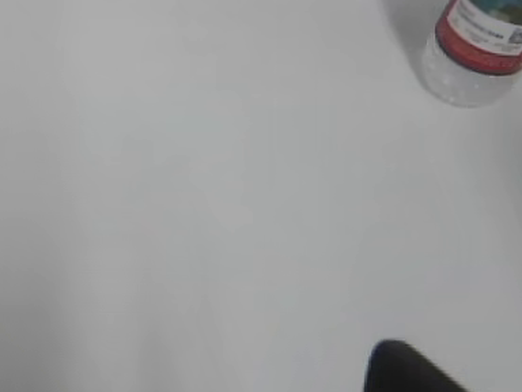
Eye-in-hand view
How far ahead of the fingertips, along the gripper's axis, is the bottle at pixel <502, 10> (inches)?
Roughly 11.5 in.
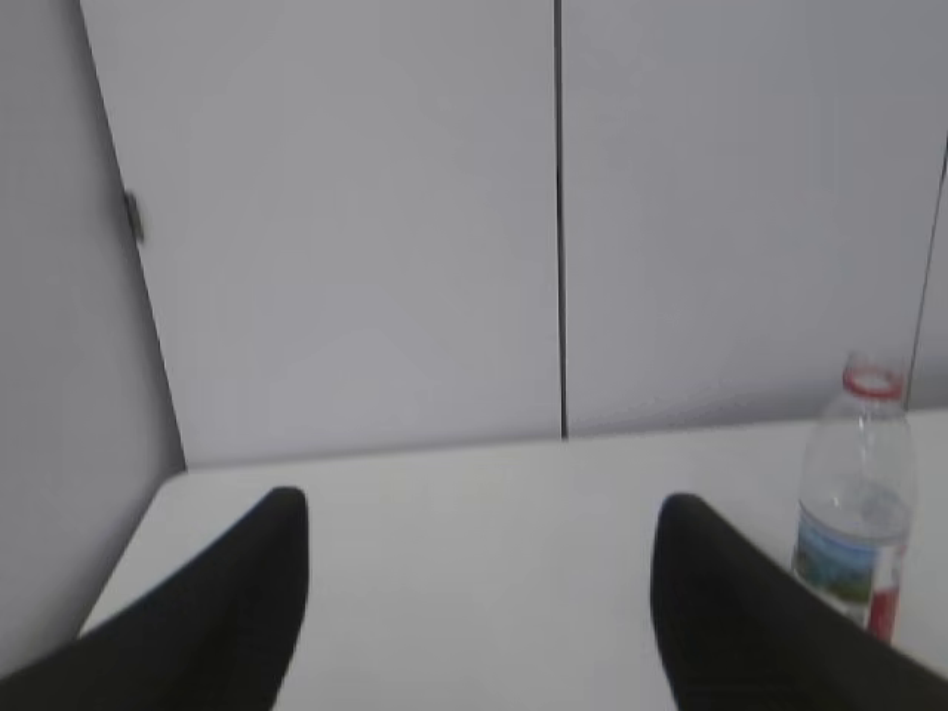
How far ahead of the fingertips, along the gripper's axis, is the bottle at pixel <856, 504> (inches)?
Roughly 10.1 in.
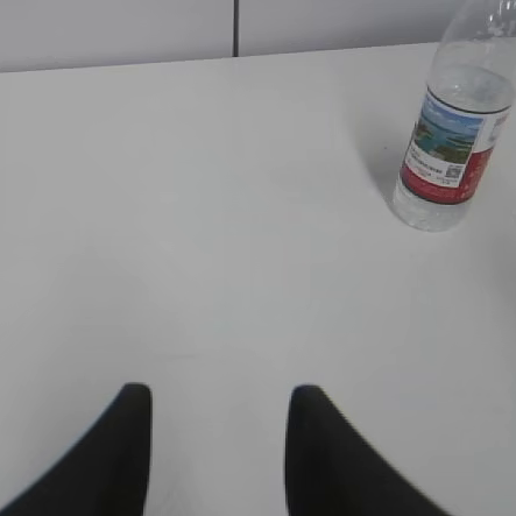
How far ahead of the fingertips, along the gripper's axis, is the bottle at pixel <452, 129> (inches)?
Roughly 12.5 in.
